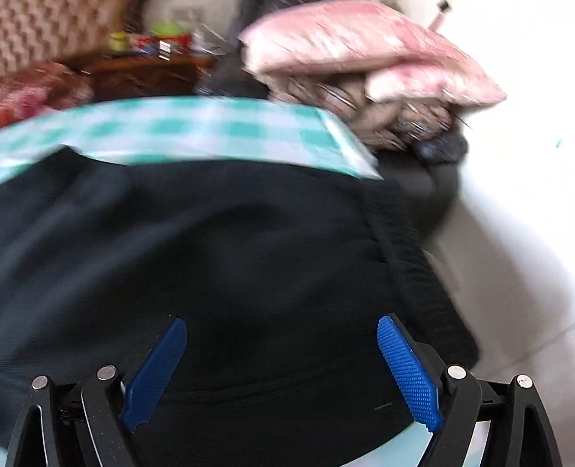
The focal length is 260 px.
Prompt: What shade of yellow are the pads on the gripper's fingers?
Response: They're blue, not yellow.

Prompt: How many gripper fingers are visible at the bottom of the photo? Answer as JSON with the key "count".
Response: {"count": 2}

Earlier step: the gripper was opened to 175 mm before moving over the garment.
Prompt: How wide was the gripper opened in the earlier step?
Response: The gripper was opened to 175 mm.

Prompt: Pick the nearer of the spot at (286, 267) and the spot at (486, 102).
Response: The spot at (286, 267)

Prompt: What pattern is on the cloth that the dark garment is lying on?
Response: Checks

